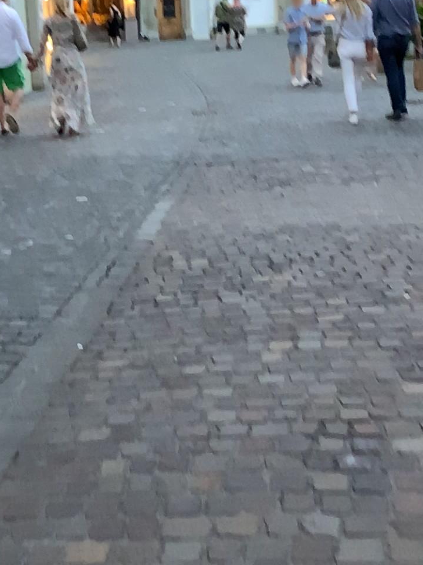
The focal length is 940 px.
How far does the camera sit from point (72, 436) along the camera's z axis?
314cm

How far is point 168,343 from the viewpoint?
12.7 feet

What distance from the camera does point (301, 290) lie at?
4.44 meters

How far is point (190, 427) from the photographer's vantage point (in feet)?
10.2

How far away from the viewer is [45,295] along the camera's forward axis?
15.2ft

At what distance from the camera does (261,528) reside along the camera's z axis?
8.17ft

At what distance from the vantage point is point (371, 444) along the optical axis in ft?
9.54

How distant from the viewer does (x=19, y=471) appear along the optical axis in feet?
9.60
